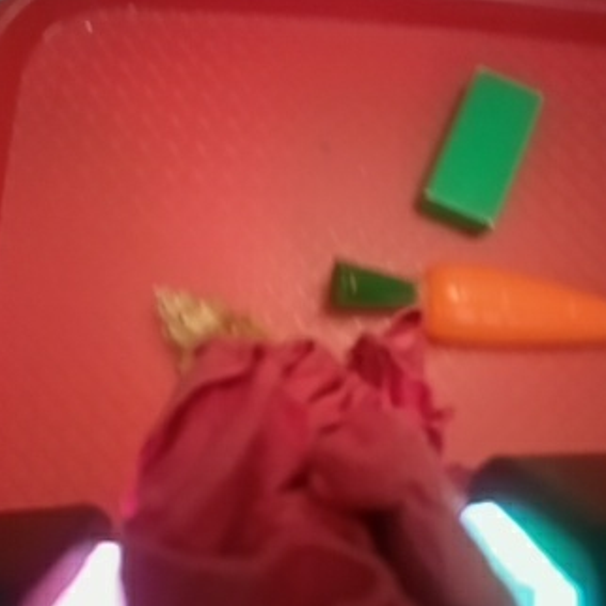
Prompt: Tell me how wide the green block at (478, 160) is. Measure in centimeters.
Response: 2.8cm

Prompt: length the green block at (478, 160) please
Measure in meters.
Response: 0.061m

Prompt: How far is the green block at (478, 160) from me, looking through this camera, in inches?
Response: 9.1in

